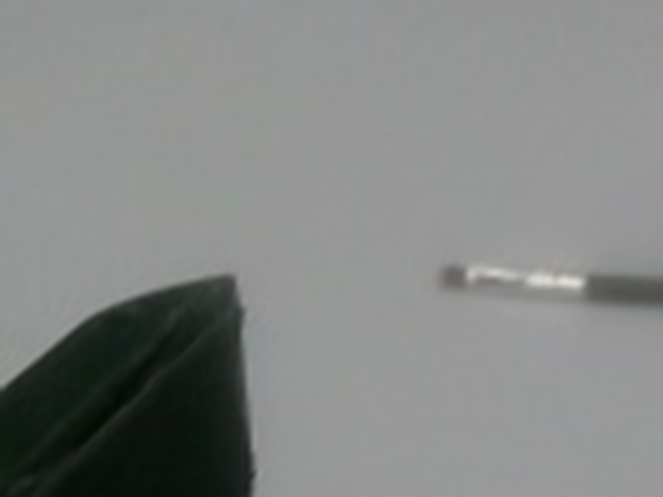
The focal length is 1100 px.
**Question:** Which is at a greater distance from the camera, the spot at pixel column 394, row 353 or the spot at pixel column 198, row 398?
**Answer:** spot at pixel column 394, row 353

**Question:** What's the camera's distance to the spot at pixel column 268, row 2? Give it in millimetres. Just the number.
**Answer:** 415

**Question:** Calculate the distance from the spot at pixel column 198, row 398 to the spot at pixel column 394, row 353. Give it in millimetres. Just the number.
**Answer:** 170

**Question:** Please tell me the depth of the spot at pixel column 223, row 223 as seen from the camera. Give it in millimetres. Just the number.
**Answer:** 309

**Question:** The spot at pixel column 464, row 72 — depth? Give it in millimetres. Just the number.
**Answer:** 349

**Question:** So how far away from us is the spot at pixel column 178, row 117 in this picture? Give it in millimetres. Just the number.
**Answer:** 360

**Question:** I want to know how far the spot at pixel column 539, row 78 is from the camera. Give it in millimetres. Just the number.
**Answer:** 339

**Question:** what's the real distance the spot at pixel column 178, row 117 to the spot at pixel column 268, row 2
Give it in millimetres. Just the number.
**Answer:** 78

